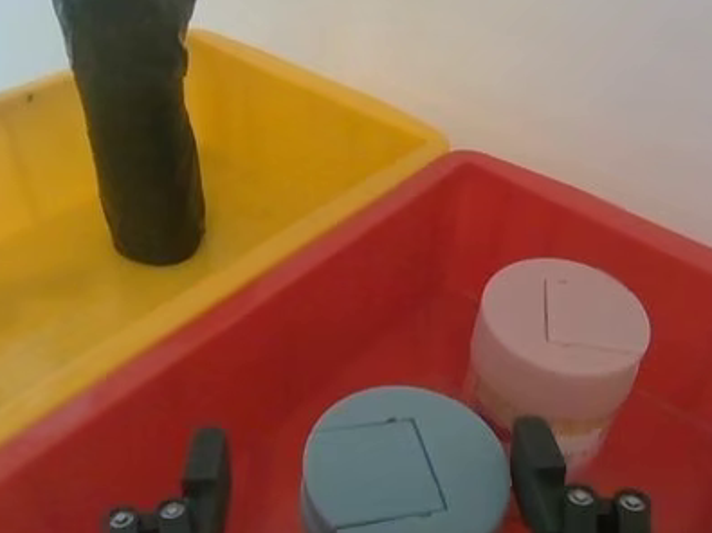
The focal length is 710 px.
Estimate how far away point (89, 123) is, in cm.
29.7
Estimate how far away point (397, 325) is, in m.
0.312
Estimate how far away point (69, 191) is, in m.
0.366
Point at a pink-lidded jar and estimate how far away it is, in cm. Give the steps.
Pixel: (559, 346)
Endpoints: (476, 324), (632, 387)
Size in pixels = sqrt((632 - 476)^2 + (387 - 324)^2) = 168 px
True size ≈ 4.7 cm
Distance = focal length * true size / size in pixels = 710 * 4.7 / 168 = 19.9 cm
